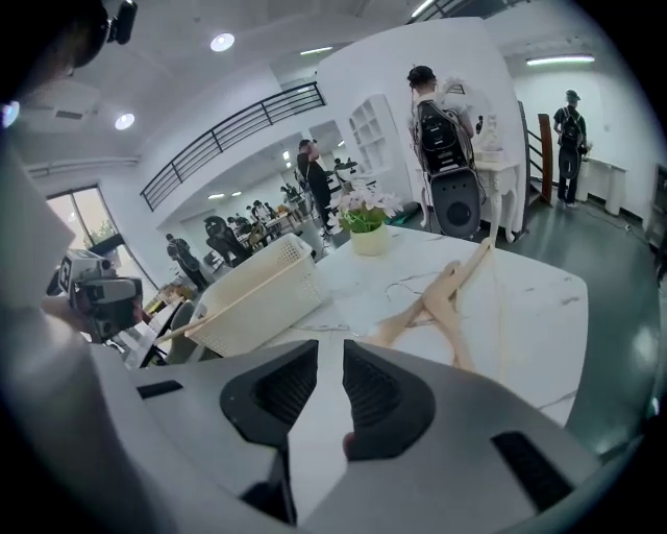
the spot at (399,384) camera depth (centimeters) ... 6
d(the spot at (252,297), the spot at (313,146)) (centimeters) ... 277
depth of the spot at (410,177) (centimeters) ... 217
